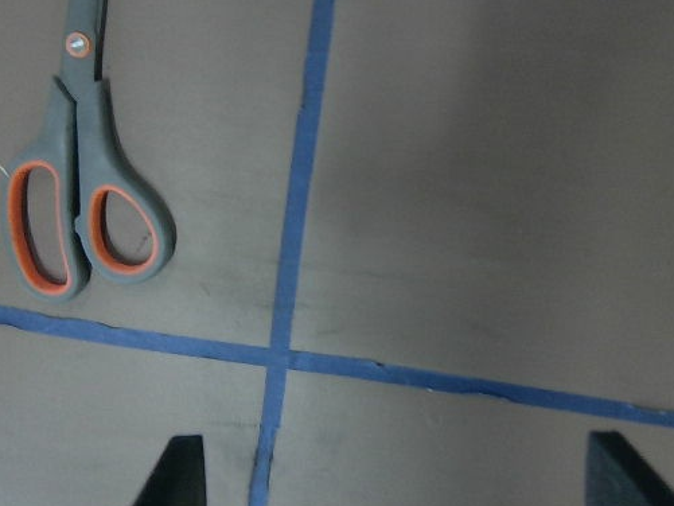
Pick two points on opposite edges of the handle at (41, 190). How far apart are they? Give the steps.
Actual size ≈ 3.2 cm
Opposite edges: (6, 193), (73, 188)
Size in the image = √((73 − 6)² + (193 − 188)²) = 67 px
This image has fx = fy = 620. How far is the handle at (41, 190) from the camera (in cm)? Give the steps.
Depth = focal length × actual size ÷ size in the image = 620 × 3.2 ÷ 67 = 29.6 cm
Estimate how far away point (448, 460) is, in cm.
32.1
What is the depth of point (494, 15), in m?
0.28
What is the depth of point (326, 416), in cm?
31.8
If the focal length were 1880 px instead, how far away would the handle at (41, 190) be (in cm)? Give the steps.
Depth = focal length × actual size ÷ size in the image = 1880 × 3.2 ÷ 67 = 89.8 cm
